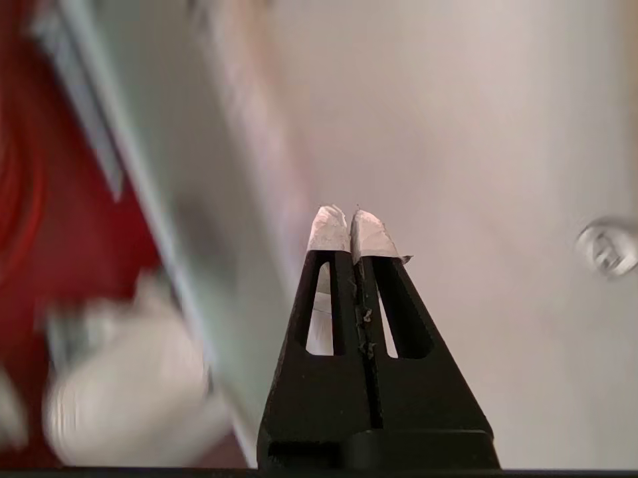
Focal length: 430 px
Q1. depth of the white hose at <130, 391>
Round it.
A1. The white hose at <130, 391> appears at a camera distance of 72 cm.

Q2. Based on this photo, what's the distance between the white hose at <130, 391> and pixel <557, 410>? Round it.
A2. Measured in 3D, the distance from the white hose at <130, 391> to pixel <557, 410> is 63 cm.

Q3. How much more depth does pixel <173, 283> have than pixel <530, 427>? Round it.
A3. Relative to the camera, pixel <173, 283> is deeper than pixel <530, 427> by 31 cm.

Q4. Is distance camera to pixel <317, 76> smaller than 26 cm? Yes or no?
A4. No.

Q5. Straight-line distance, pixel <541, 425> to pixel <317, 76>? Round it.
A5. The direct distance between pixel <541, 425> and pixel <317, 76> works out to 44 cm.

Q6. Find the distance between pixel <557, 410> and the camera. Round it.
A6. The camera sees pixel <557, 410> at a depth of 43 cm.

